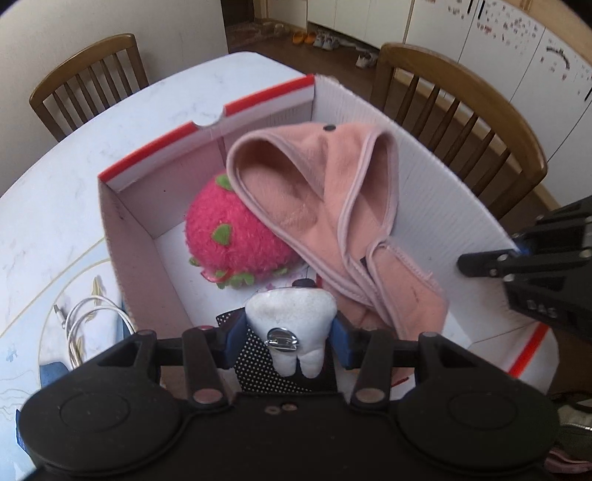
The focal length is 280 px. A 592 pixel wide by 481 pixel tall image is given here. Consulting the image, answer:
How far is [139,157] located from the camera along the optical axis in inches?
6.80

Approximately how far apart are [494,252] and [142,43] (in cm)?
120.6

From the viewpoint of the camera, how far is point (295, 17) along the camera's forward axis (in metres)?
1.825

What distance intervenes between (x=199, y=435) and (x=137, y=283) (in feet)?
0.436

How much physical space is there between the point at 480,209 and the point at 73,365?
1.242 feet

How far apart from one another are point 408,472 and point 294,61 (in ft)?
7.332

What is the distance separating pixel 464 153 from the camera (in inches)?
46.84

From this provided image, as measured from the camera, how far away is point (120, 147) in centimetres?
32.1

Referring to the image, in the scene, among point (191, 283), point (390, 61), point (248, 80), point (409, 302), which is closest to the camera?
point (409, 302)

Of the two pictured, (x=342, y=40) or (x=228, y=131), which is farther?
(x=342, y=40)

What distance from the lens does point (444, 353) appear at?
8.1 cm

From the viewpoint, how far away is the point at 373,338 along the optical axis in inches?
3.70

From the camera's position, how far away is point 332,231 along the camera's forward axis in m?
0.187

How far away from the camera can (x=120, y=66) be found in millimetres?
669

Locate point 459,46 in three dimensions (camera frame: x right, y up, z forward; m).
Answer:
(0.988, 1.221, 1.039)

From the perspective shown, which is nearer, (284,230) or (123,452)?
(123,452)

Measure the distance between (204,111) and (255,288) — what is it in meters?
0.273

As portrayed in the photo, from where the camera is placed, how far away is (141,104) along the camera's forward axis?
0.364 metres

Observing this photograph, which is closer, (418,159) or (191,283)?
(418,159)

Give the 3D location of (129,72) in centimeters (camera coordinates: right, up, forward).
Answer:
(-59.5, 66.8, 71.8)

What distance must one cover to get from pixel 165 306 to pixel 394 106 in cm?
165.5

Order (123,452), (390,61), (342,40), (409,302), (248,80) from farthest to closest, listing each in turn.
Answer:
(342,40)
(390,61)
(248,80)
(409,302)
(123,452)

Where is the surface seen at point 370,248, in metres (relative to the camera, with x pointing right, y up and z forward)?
(0.052, 0.004, 0.175)
